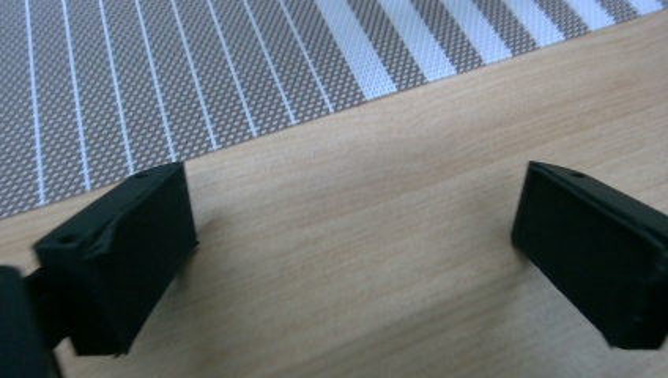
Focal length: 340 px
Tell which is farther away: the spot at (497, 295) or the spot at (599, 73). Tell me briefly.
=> the spot at (599, 73)
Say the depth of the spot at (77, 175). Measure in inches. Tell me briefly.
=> Estimated at 4.3 inches.
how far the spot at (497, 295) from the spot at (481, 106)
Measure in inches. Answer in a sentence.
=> The distance is about 2.4 inches.
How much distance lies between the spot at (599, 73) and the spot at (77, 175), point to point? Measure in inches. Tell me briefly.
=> About 7.1 inches apart.
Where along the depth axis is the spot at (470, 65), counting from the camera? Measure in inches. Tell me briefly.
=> Around 4.8 inches.
